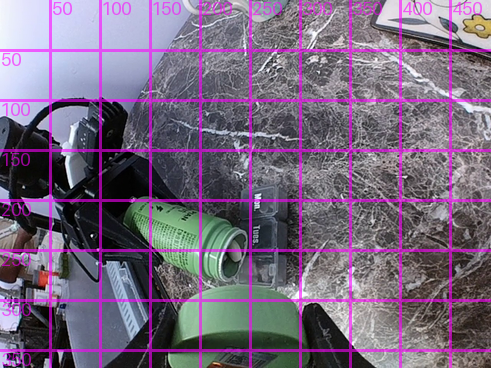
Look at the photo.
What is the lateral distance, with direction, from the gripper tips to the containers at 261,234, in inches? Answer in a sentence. My estimate is 0.7 inches to the right.
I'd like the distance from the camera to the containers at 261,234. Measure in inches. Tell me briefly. Close to 8.3 inches.
